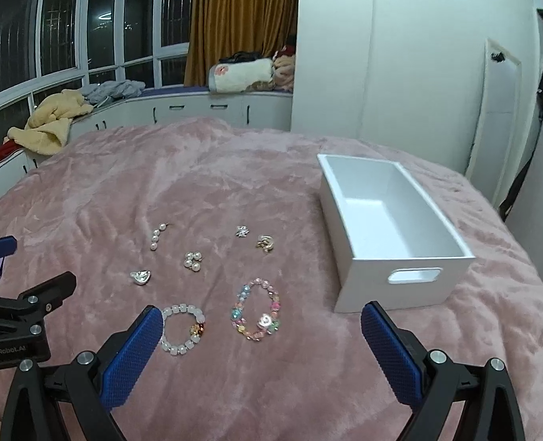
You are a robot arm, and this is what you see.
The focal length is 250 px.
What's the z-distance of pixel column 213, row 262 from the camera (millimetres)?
about 345mm
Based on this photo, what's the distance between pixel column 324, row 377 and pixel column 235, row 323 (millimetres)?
about 122mm
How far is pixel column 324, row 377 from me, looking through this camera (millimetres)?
about 224mm
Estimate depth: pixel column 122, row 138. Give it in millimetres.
about 761mm
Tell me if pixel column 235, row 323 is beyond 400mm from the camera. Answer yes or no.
no
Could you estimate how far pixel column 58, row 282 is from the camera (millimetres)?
about 113mm
